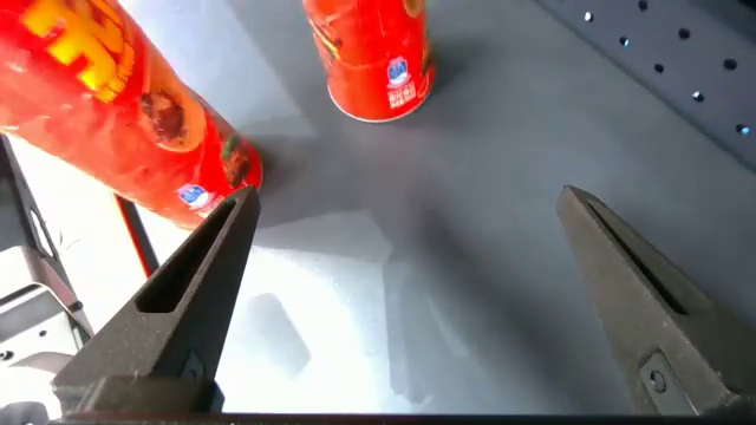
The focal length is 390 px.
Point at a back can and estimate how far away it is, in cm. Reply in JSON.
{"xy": [372, 59], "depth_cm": 19.2}
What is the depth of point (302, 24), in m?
0.282
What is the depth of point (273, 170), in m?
0.239
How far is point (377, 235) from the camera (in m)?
0.216
